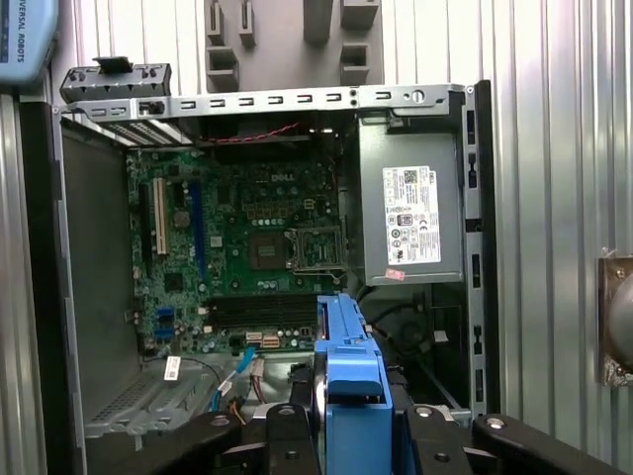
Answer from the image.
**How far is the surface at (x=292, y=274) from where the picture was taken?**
~45.0 cm

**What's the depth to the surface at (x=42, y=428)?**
~47.4 cm

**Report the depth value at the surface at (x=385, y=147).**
~31.0 cm

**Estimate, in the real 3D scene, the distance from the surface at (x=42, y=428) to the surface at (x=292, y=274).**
~36.3 cm

